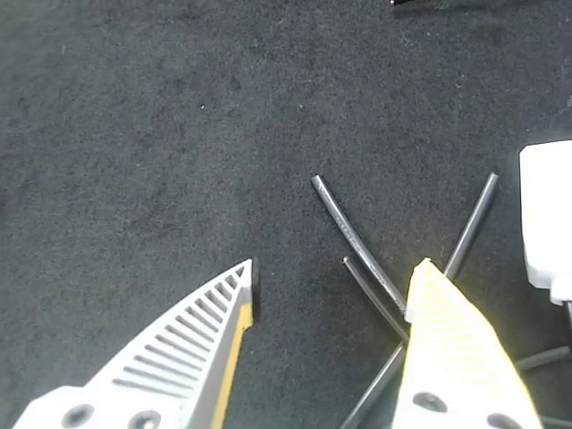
Question: distance camera pixel (44, 26)
Report lengths in m.
Answer: 0.202 metres

Question: depth of pixel (407, 270)
Report lengths in m.
Answer: 0.165 metres

Question: depth from camera for pixel (203, 105)
Report lengths in m.
Answer: 0.187 metres

Question: Can you tell how far pixel (479, 78) is from the camera (m)?
Answer: 0.182 metres

Question: Where along the depth axis is pixel (158, 225), counting from the camera (m)?
Answer: 0.176 metres

Question: How far away does pixel (229, 184) sit from the point where this was shot (m)?
Answer: 0.178 metres

